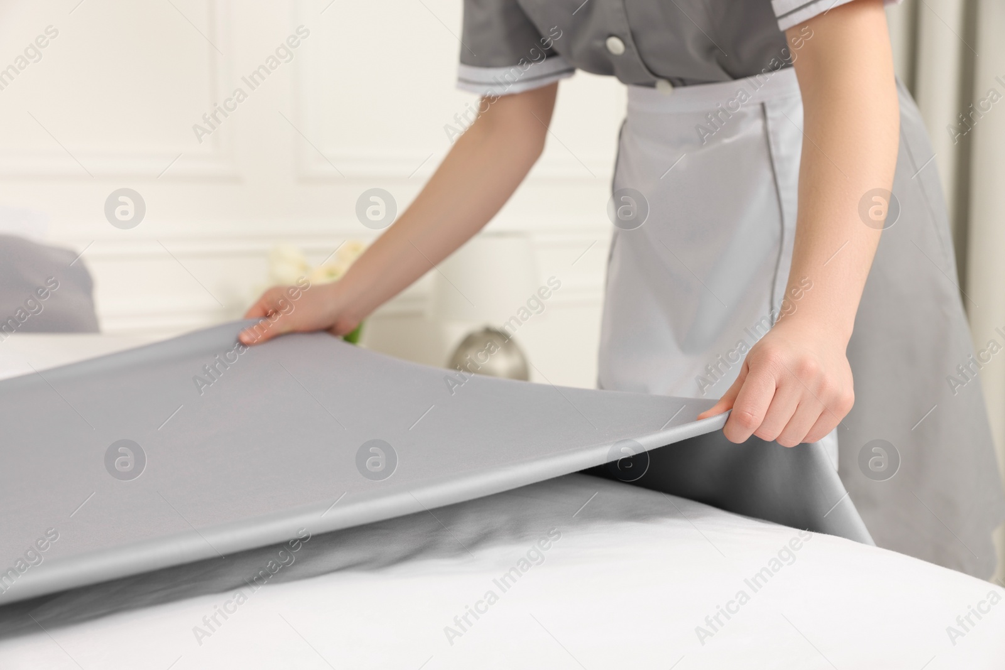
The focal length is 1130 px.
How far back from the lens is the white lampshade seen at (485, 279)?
251 centimetres.

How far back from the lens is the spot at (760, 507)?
97 centimetres.

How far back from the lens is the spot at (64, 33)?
224 centimetres.

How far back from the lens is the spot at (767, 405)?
91 centimetres.

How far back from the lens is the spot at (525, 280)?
256 centimetres.

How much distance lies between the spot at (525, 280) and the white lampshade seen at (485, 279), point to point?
10 centimetres.

